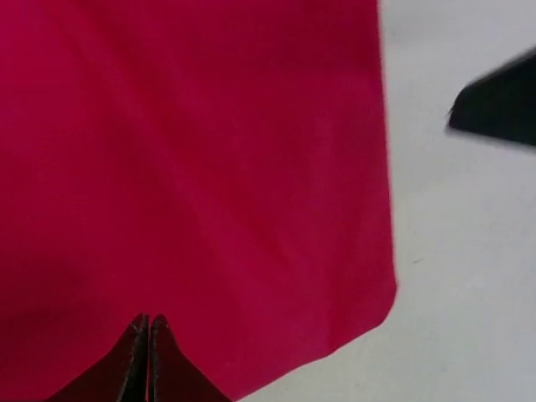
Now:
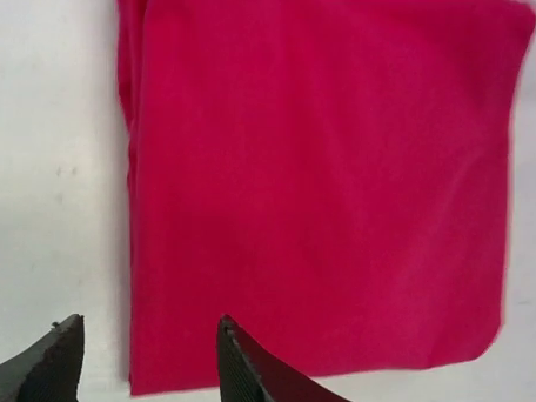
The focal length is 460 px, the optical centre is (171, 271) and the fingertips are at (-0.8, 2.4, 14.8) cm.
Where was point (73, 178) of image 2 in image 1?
out of view
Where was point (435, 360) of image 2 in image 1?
[337, 341]
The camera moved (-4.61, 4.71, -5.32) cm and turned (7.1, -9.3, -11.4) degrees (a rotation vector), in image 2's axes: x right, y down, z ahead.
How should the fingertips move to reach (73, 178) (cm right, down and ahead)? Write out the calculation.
In image 1: out of view, so can't triangulate
Depth ≈ 24.1 cm
Right of the camera = (x - centre x) · depth / focal length = (73 - 171) · 24.1 / 460 = -5.1 cm
Down from the camera = (y - centre y) · depth / focal length = (178 - 271) · 24.1 / 460 = -4.9 cm
From the fingertips = (right, down, depth) - fingertips = (-5.1, -4.9, 24.1) - (-0.8, 2.4, 14.8) = (-4.3, -7.3, 9.3) cm
Would the fingertips close on that exact spot? no
